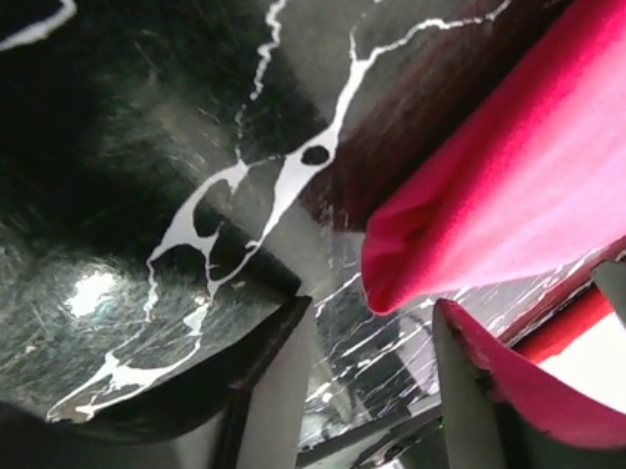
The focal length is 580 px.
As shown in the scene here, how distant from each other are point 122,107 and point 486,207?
0.252ft

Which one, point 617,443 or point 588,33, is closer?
point 617,443

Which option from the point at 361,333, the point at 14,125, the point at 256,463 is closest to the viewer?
the point at 14,125

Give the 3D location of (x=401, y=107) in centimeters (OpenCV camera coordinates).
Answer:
(1.6, -2.3, 10.3)

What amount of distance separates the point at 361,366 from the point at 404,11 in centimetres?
19.3

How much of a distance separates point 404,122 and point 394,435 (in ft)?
1.486

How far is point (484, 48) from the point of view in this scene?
0.102m

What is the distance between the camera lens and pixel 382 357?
263 mm

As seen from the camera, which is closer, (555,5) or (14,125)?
(14,125)

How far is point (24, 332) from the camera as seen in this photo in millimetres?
98

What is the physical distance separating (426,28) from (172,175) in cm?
4.5

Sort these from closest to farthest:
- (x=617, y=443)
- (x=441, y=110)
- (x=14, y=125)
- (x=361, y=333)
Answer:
(x=617, y=443) → (x=14, y=125) → (x=441, y=110) → (x=361, y=333)

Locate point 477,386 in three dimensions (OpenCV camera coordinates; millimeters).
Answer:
(25, 23, 84)

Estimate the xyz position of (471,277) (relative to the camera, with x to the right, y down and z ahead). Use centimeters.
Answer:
(4.4, 1.2, 15.7)

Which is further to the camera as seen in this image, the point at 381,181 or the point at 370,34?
the point at 381,181

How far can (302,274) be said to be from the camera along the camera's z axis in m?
0.138

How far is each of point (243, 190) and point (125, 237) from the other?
2.0 cm

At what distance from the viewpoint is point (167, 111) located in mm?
75

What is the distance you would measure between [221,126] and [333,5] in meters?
0.023

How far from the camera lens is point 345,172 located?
0.111 meters

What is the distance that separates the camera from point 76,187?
7.8 centimetres

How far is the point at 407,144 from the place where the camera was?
115 millimetres

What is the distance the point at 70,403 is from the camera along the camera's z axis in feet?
0.416
